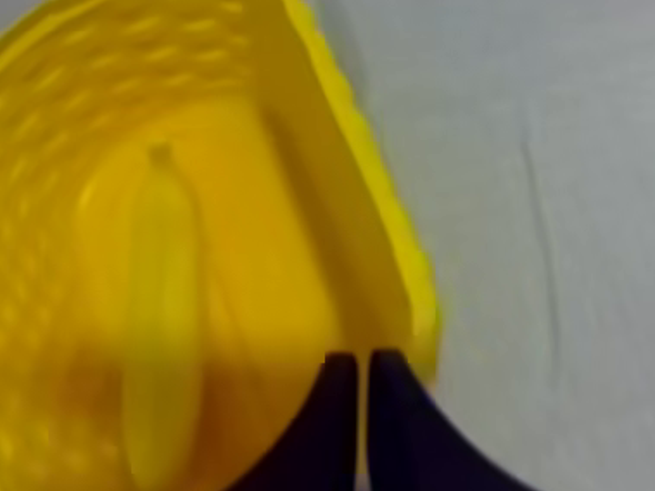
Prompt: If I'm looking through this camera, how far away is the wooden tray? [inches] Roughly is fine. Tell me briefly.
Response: I can't see the wooden tray here.

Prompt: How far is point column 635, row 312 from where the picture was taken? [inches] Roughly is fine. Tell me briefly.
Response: Around 12 inches.

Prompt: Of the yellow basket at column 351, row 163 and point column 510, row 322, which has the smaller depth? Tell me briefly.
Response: Pretty sure it's the yellow basket at column 351, row 163.

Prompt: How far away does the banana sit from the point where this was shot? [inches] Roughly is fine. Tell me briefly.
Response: That's 12 inches.

